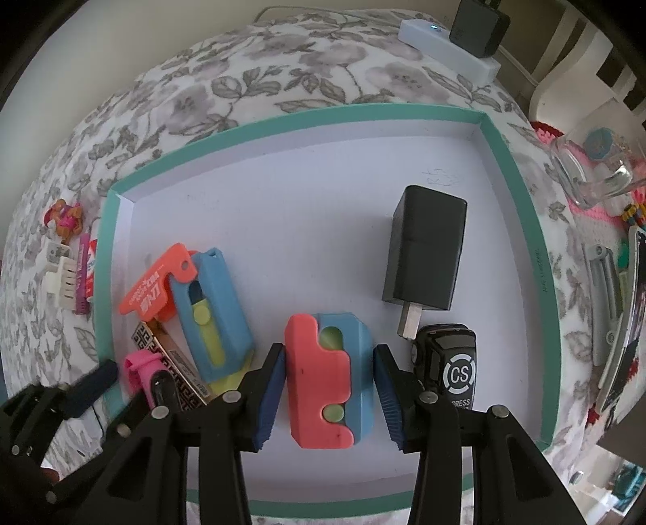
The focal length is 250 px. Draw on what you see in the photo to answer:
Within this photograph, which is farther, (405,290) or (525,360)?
(525,360)

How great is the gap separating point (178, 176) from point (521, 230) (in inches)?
9.55

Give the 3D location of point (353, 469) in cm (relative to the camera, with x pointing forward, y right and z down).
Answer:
(12.0, 1.6, 11.3)

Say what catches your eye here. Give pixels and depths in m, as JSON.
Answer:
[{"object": "orange-and-blue utility knife toy", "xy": [189, 295], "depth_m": 0.124}, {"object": "black wall charger", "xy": [423, 255], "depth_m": 0.096}, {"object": "coral-and-blue block toy", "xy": [323, 375], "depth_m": 0.109}, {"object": "black key fob marked CS", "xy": [449, 363], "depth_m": 0.099}, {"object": "shallow teal-rimmed tray", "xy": [306, 118], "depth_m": 0.127}]

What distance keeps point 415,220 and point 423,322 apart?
0.06 metres

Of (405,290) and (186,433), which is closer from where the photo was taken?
(186,433)

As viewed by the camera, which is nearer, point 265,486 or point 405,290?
point 405,290

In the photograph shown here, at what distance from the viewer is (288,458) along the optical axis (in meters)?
0.12

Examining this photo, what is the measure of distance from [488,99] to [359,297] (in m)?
0.24

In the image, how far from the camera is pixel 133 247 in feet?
0.50

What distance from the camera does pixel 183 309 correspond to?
12.2 cm

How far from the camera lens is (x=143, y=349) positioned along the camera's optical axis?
0.12 metres

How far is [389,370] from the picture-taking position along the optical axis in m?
0.09

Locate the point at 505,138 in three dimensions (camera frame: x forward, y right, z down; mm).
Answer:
(147, 155, -128)

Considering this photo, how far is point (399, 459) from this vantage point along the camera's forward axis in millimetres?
119

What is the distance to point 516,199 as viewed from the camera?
11.9 cm

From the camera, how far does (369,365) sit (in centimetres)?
11.3

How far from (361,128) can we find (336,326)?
0.417ft
